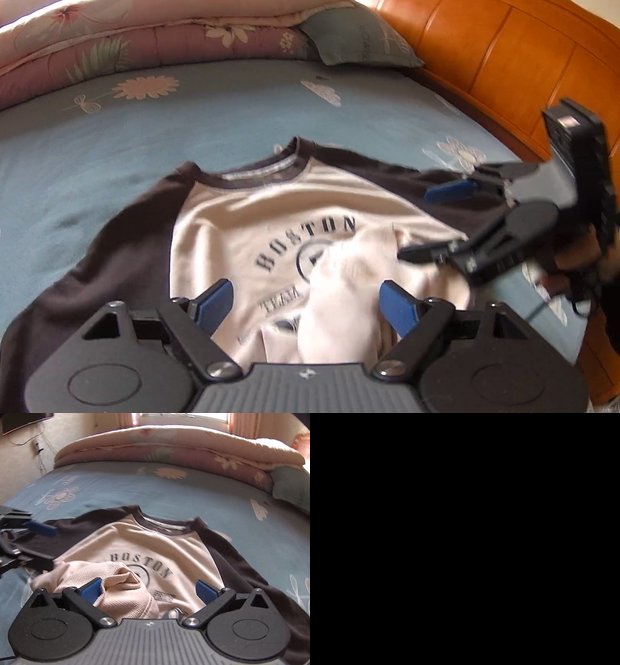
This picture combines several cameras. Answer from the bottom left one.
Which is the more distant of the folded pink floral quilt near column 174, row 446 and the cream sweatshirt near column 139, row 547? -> the folded pink floral quilt
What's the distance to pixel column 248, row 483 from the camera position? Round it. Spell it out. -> twenty-one inches
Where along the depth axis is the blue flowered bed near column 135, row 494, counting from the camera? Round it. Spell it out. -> seventeen inches
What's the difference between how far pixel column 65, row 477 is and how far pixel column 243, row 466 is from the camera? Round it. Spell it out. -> five inches
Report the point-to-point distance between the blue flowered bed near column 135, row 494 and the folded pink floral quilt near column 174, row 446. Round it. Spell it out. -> seventeen inches
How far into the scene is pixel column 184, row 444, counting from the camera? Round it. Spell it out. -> twenty-three inches
